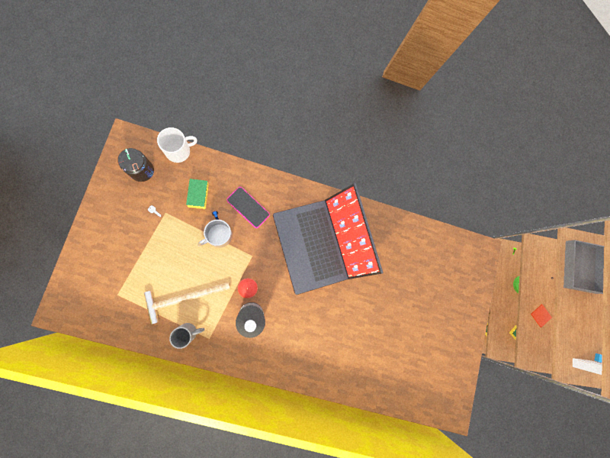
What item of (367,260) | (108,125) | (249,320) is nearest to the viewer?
(249,320)

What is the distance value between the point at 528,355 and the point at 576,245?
624 millimetres

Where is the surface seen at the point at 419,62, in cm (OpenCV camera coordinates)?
(74.6, -108.3, 224.3)

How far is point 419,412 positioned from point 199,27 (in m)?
2.569

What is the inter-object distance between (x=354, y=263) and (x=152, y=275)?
2.372ft

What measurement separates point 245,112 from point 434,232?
1.512 m

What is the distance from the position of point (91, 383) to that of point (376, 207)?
3.627ft

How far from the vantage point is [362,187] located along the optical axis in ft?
7.706

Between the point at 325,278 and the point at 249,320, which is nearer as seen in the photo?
the point at 249,320

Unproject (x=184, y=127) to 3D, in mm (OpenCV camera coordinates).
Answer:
(-780, -652, 2229)

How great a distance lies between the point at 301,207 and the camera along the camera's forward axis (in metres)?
1.320

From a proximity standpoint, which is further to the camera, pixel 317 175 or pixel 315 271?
pixel 317 175

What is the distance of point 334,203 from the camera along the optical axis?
4.224 feet

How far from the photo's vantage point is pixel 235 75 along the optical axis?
2.330 m

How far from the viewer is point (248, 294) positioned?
1201 mm

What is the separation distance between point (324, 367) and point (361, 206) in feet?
1.971

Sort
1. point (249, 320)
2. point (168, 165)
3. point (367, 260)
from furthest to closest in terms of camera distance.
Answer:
point (168, 165), point (367, 260), point (249, 320)

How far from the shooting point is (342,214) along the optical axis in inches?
49.48

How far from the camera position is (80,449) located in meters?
1.895

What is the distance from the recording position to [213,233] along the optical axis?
126.6 cm

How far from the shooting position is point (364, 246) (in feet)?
3.907

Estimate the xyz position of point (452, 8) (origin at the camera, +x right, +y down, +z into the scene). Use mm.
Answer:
(774, -1155, 1812)

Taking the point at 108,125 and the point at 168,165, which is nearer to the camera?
the point at 168,165
